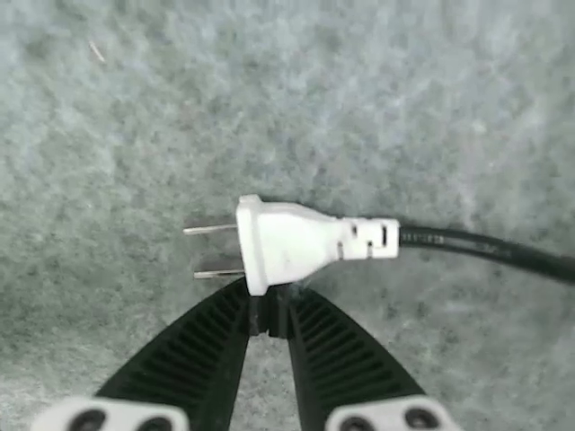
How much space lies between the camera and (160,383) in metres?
0.084

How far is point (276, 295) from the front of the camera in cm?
11.1

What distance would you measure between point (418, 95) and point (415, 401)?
0.063 m

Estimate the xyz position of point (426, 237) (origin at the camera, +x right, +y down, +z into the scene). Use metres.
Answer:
(0.032, 0.005, 0.099)

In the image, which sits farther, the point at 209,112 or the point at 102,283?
the point at 102,283

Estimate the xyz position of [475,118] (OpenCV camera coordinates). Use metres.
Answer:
(0.040, -0.022, 0.090)

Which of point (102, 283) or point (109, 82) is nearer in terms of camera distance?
point (109, 82)

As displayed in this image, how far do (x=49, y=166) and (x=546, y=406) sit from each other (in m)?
0.160

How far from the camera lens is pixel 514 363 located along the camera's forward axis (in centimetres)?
11.8

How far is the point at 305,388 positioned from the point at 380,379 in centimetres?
1.6

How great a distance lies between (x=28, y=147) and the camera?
107 millimetres

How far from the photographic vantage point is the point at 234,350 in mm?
99

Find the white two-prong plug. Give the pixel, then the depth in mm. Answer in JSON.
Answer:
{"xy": [292, 243], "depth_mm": 96}

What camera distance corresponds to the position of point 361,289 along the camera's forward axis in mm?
113

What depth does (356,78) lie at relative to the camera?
0.293 ft

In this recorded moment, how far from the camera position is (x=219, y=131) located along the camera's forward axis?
0.323 feet
